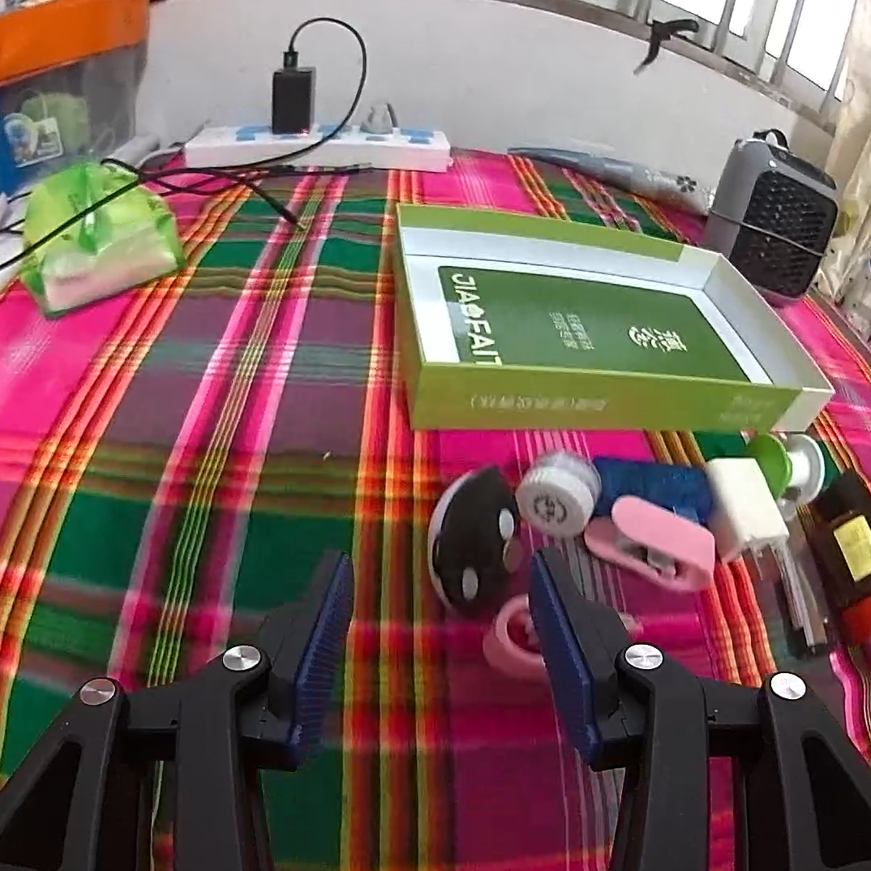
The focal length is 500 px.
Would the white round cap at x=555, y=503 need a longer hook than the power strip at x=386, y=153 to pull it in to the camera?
no
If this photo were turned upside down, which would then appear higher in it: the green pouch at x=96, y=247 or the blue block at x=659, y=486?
the blue block
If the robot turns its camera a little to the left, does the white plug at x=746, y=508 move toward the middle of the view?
no
